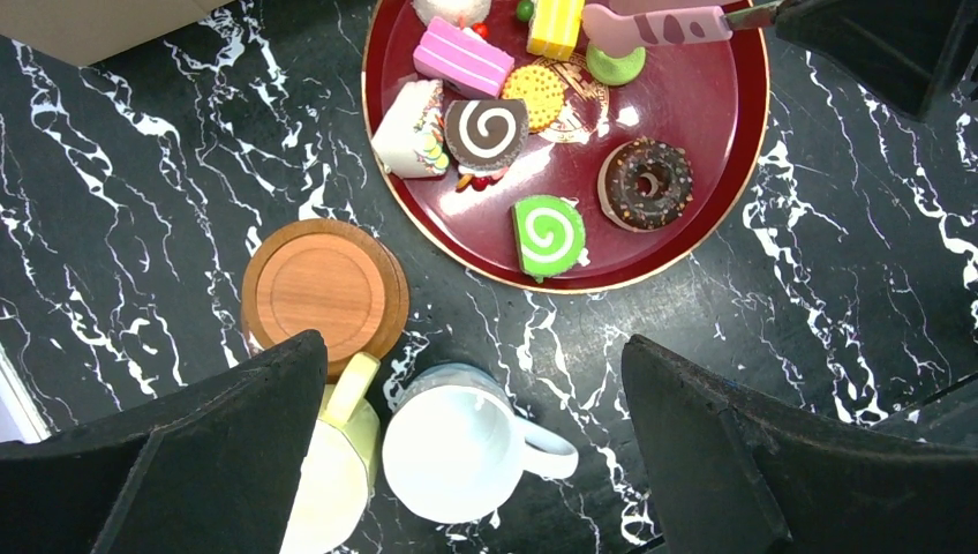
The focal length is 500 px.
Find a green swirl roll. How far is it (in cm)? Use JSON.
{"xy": [547, 234], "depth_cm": 35.4}
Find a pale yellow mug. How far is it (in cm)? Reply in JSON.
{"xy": [335, 463], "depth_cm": 27.7}
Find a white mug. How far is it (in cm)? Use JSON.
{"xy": [452, 449], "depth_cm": 31.9}
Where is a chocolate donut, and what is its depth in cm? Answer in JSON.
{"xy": [646, 182], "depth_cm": 37.4}
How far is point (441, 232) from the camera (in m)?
0.378
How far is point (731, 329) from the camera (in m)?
0.404
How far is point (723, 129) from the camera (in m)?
0.393
